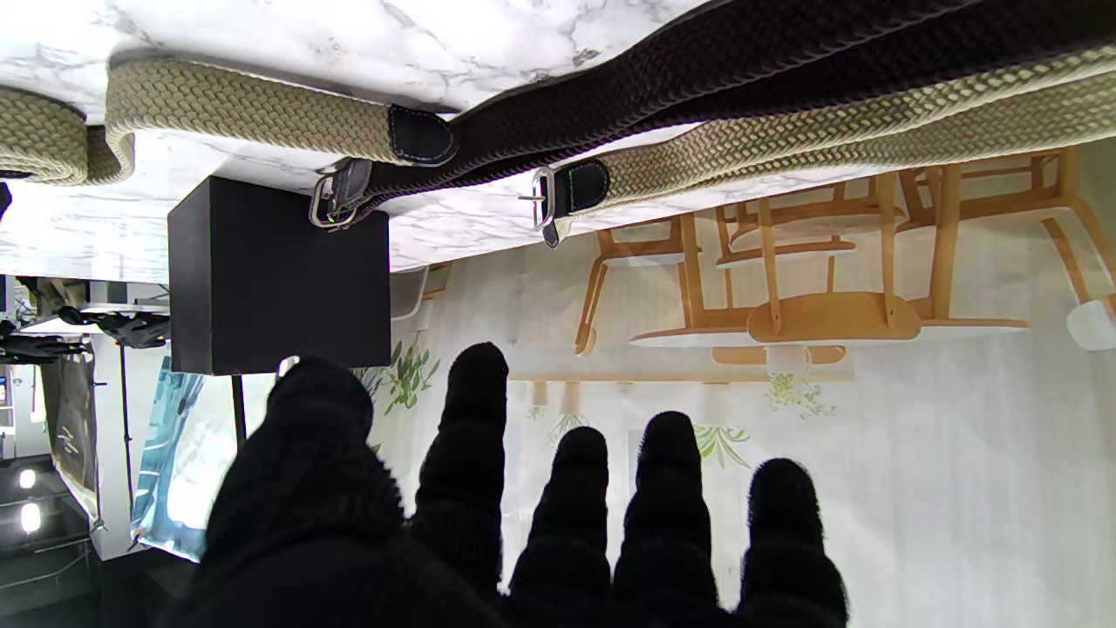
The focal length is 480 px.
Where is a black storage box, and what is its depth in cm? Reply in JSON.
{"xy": [276, 282], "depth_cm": 37.4}
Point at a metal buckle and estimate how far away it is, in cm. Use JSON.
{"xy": [338, 188], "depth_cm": 32.4}
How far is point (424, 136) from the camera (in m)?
0.249
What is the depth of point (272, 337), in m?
0.371
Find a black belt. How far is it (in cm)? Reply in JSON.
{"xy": [745, 59], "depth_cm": 17.2}
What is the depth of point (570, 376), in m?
0.719
